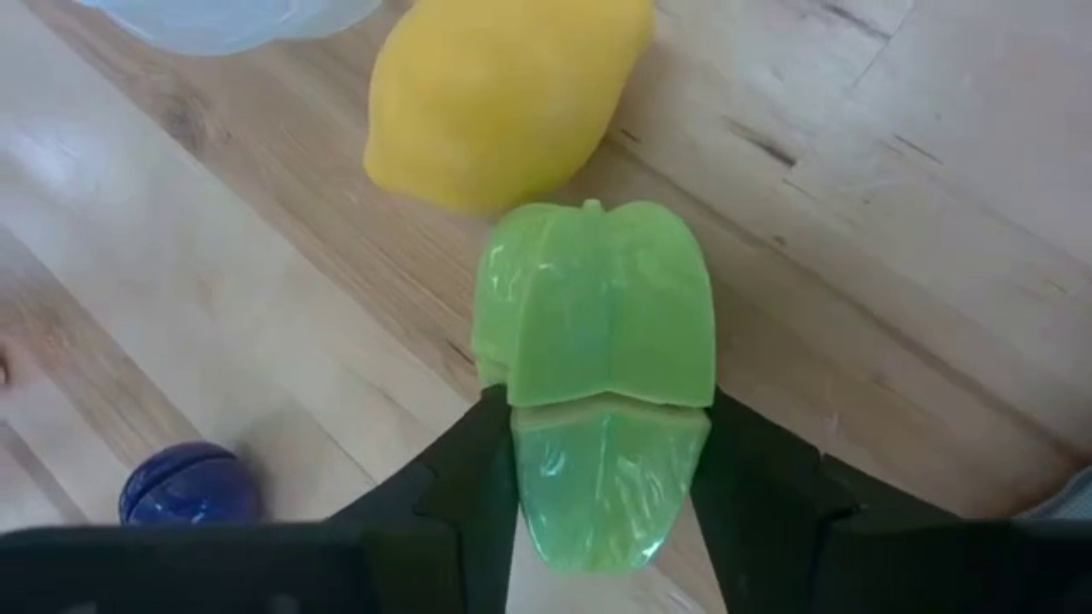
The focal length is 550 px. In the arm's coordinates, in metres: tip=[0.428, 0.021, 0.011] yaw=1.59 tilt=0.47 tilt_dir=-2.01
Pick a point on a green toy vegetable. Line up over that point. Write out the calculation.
Green toy vegetable: at (592, 299)
Spot straight below the gripper: (602, 403)
Gap right in the picture: about 0.004 m
Gap up in the picture: about 0.024 m
Picture right, in the arm's axes = (cos(yaw), sin(yaw)) = (cos(1.59), sin(1.59)) = (-0.019, 1.000)
Picture up, in the arm's axes = (-sin(yaw), cos(yaw)) = (-1.000, -0.019)
Move = gap right * picture right + gap up * picture up = 0.004 * (-0.019, 1.000) + 0.024 * (-1.000, -0.019) = (-0.024, 0.004) m
New position = tip + move = (0.428, 0.021) + (-0.024, 0.004) = (0.404, 0.025) m
Length of the move = sqrt((-0.024)^2 + 0.004^2) = 0.024 m
Lined up before the move (within 0.02 m)? 0.024 >= 0.02, so no
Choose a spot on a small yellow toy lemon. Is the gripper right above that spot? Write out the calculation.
Small yellow toy lemon: at (502, 70)
Spot straight below the gripper: (602, 403)
Gap right in the picture: about -0.015 m
Gap up in the picture: about 0.061 m
Picture right, in the arm's axes = (cos(yaw), sin(yaw)) = (cos(1.59), sin(1.59)) = (-0.019, 1.000)
Picture up, in the arm's axes = (-sin(yaw), cos(yaw)) = (-1.000, -0.019)
Move = gap right * picture right + gap up * picture up = -0.015 * (-0.019, 1.000) + 0.061 * (-1.000, -0.019) = (-0.061, -0.016) m
New position = tip + move = (0.428, 0.021) + (-0.061, -0.016) = (0.367, 0.005) m
Length of the move = sqrt((-0.061)^2 + (-0.016)^2) = 0.063 m
Lined up (within 0.02 m)? 0.063 >= 0.02, so no
